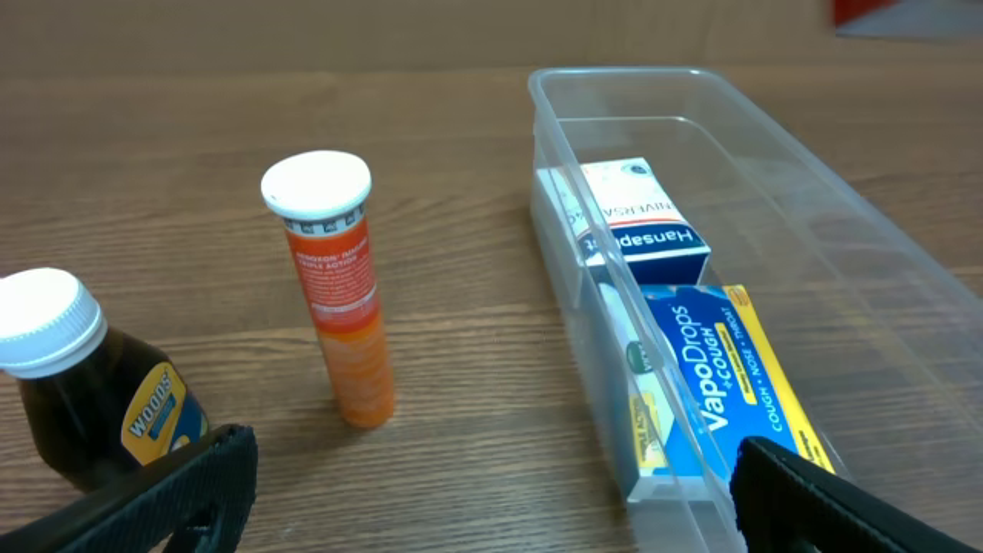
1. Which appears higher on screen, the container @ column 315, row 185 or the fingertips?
the container @ column 315, row 185
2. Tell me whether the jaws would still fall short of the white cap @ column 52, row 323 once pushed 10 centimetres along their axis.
no
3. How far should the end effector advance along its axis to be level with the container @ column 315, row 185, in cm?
8.0 centimetres
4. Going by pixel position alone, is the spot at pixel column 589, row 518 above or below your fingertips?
below
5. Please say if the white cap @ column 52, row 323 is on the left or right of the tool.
left
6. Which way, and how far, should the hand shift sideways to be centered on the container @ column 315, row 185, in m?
0.055 metres left
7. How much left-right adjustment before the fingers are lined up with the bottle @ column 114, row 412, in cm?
12.9 centimetres left
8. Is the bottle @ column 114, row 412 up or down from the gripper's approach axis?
down
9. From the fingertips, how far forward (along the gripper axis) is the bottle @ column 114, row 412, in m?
0.060 metres
